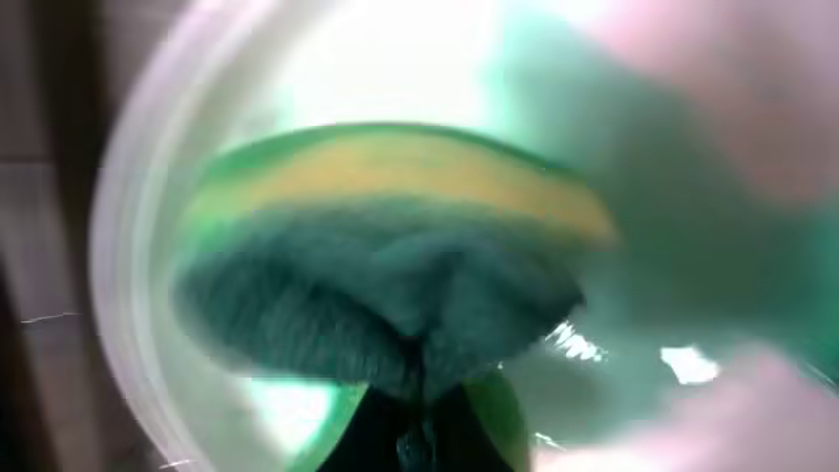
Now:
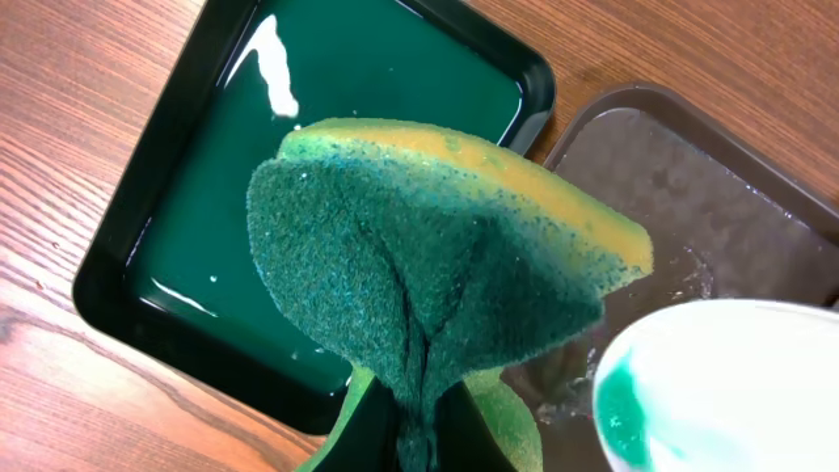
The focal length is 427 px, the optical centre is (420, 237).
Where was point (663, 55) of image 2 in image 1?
out of view
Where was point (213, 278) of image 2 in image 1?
out of view
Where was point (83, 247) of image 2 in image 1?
out of view
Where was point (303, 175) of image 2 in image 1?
moved
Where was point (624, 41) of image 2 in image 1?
out of view
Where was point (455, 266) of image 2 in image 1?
moved
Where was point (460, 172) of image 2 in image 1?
moved
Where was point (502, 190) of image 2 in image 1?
moved
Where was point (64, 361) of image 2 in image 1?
out of view
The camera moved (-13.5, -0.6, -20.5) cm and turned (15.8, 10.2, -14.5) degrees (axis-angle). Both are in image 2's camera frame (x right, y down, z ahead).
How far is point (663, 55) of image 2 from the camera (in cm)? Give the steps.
In image 1: out of view, so can't triangulate
Estimated depth ≈ 27.3 cm
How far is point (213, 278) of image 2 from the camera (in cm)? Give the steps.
In image 1: out of view, so can't triangulate
Estimated depth ≈ 28.5 cm
